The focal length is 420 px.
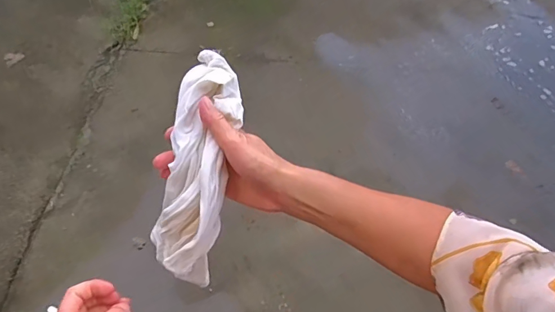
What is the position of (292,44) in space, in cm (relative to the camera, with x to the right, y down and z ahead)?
(8.8, -63.4, 235.6)

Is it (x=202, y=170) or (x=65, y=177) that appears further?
(x=65, y=177)

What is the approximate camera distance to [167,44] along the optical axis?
243.8 centimetres

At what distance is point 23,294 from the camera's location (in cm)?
147.1

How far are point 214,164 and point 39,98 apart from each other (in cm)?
206.9

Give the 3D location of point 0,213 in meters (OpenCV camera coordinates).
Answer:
(-1.127, 0.234, 1.688)

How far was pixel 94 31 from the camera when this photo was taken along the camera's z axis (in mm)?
2403

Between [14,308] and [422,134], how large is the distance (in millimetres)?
1795

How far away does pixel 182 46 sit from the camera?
7.955ft

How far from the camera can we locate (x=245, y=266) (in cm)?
160.9

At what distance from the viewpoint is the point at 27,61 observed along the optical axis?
223.9 centimetres

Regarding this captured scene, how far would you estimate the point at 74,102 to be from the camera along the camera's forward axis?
210.1cm

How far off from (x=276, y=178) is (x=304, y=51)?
2.00m

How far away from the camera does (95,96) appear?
6.983ft

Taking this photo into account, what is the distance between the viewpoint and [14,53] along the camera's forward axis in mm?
2261

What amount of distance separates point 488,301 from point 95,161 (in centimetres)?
179.3

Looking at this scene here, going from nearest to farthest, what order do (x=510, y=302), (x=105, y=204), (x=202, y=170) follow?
(x=510, y=302), (x=202, y=170), (x=105, y=204)

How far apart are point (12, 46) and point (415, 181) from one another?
87.77 inches

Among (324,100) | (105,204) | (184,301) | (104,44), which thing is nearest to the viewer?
(184,301)

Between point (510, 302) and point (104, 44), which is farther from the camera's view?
point (104, 44)

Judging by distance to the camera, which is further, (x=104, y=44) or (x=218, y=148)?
(x=104, y=44)

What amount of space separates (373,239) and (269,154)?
13.6 cm

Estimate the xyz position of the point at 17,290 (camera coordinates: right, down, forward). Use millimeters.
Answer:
(-929, 480, 1485)
